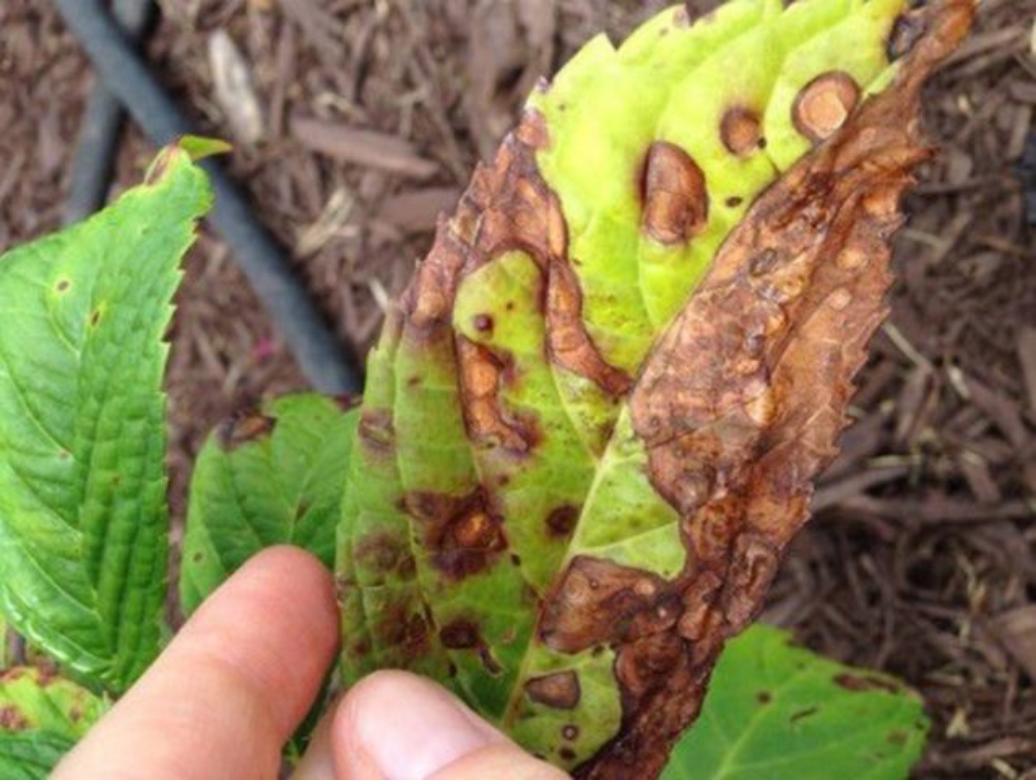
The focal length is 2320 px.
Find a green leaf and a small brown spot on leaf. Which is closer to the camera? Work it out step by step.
Green leaf: pixel (265, 488), depth: about 43.3 cm
Small brown spot on leaf: pixel (673, 195), depth: about 34.5 cm
Compare the depths: 34.5 < 43.3
Answer: small brown spot on leaf
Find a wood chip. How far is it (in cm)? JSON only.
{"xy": [361, 147], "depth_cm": 63.3}
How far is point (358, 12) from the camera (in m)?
0.640
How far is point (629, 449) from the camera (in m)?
0.359
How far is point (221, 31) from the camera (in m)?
0.656
